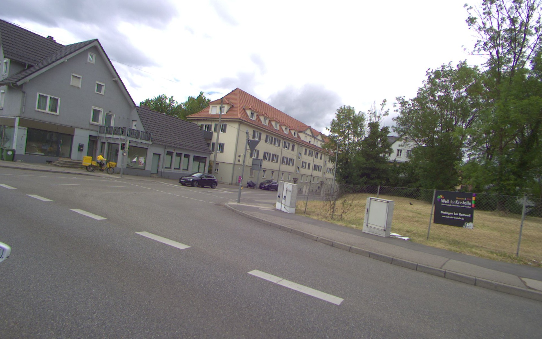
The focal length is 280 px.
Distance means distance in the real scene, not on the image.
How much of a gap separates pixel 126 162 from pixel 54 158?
5.87m

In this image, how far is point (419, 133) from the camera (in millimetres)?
31182

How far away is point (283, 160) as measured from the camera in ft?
175

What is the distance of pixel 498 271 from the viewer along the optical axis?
19.5 ft

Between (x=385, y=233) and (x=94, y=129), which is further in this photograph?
(x=94, y=129)

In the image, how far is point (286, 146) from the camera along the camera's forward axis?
178ft

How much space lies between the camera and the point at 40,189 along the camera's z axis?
10768mm

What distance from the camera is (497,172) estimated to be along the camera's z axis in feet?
65.0

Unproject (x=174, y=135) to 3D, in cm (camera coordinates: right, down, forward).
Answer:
(-1148, -473, 3281)

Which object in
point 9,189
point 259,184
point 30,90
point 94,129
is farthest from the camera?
point 259,184

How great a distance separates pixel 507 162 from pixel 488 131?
9.93 ft

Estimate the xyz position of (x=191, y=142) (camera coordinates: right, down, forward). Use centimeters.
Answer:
(-1006, -408, 3457)

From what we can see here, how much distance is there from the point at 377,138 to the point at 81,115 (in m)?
35.1

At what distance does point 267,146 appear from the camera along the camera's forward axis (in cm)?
4806

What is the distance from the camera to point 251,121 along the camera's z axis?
43.0 metres

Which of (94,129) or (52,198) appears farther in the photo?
(94,129)

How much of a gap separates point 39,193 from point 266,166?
3962cm

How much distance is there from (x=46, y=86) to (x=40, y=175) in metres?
12.3

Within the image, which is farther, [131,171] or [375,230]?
[131,171]

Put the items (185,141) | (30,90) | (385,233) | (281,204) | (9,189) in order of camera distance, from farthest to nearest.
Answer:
(185,141), (30,90), (281,204), (9,189), (385,233)

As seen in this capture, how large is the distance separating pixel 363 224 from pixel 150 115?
1114 inches

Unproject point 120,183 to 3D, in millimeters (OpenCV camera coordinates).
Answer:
(-10277, 433, 18878)

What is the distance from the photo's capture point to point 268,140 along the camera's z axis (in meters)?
48.3
